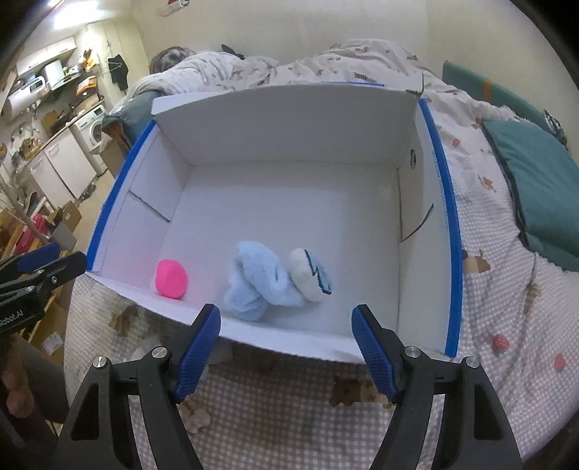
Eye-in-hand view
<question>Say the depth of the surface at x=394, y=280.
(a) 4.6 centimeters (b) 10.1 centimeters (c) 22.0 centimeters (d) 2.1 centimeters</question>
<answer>(c) 22.0 centimeters</answer>
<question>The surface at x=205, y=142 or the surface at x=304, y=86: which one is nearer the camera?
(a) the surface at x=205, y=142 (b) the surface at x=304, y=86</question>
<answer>(b) the surface at x=304, y=86</answer>
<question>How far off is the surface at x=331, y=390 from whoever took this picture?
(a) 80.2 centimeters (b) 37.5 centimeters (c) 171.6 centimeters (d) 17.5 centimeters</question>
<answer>(d) 17.5 centimeters</answer>
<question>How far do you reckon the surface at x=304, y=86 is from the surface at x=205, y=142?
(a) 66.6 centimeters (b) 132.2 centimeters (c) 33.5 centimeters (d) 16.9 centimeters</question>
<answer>(d) 16.9 centimeters</answer>
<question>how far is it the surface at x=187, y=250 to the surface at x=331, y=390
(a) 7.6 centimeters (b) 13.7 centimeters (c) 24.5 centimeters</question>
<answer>(c) 24.5 centimeters</answer>
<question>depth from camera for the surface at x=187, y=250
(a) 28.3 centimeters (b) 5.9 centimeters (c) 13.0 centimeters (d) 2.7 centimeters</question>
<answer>(a) 28.3 centimeters</answer>
